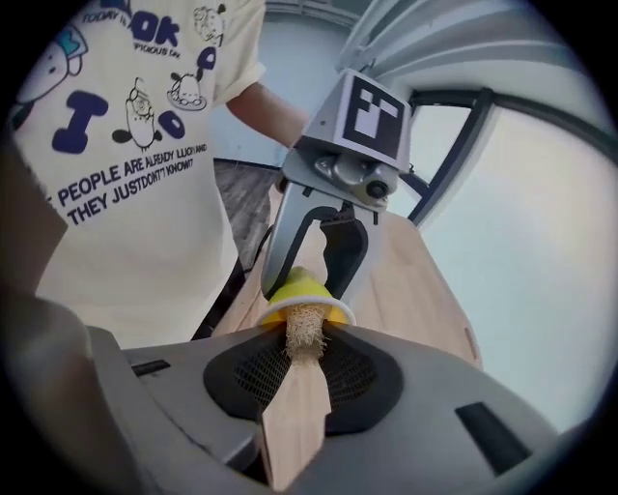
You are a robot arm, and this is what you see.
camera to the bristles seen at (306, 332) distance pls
~8.6 cm
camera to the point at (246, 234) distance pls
~133.5 cm
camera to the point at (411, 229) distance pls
~64.9 cm
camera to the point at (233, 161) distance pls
~231.0 cm
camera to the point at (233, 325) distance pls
~22.1 cm
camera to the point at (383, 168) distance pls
~9.7 cm
